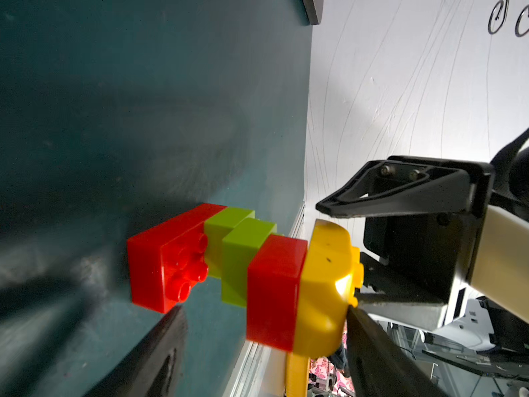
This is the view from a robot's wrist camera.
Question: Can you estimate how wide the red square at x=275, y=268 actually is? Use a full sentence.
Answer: The estimated width of the red square at x=275, y=268 is 1.8 centimeters.

